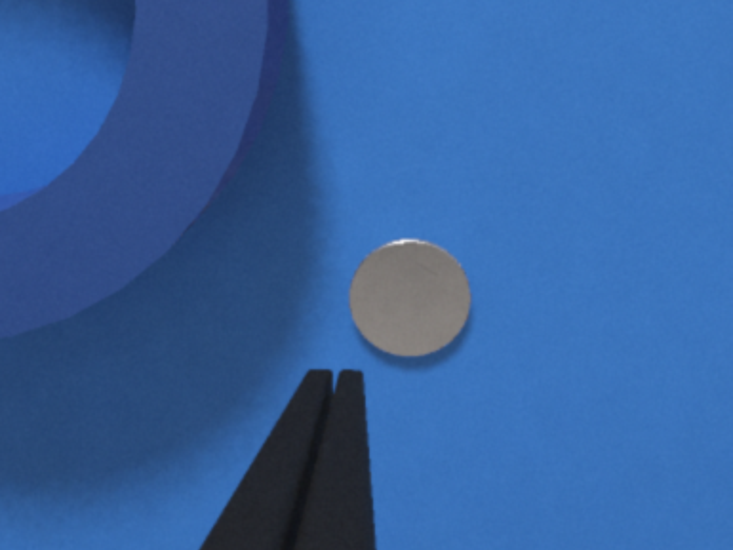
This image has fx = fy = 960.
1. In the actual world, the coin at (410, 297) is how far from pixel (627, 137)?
4.9 centimetres
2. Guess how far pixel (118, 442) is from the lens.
19.3 centimetres
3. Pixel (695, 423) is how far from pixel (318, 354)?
7.5 centimetres
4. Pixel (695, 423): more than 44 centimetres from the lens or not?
no
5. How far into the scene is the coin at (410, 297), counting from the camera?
17.9 centimetres
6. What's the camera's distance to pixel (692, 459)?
18.8 centimetres
